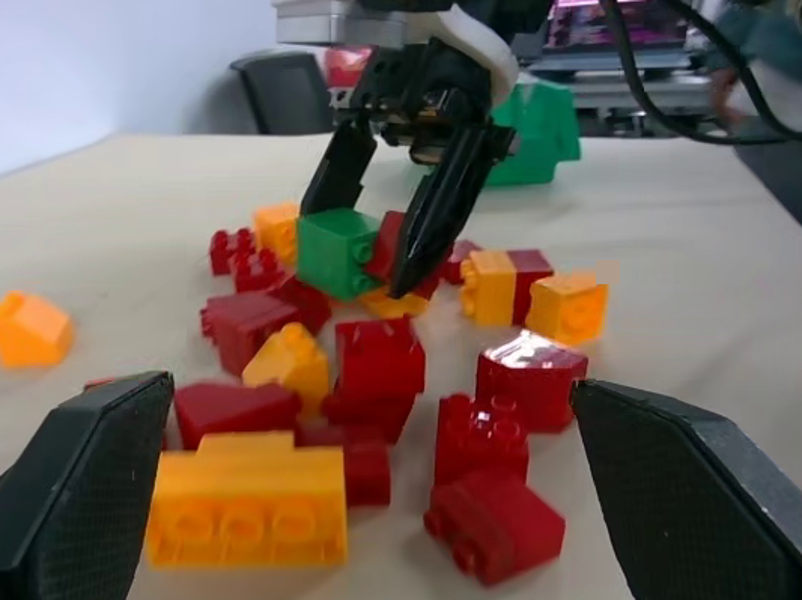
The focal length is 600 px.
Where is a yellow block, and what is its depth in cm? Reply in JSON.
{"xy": [566, 312], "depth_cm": 24.6}
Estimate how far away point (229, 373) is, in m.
0.251
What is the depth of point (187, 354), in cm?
27.5
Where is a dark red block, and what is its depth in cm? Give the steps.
Pixel: (497, 525)
Edge pixels: (458, 481), (531, 568)
Apparent size = sqrt((531 - 458)^2 + (568 - 481)^2) = 114 px
Physical size: about 3.0 cm
Distance = focal length * physical size / apparent size = 600 * 3.0 / 114 = 15.8 cm
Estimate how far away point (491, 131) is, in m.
0.246
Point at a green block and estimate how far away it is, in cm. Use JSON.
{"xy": [336, 239], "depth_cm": 26.2}
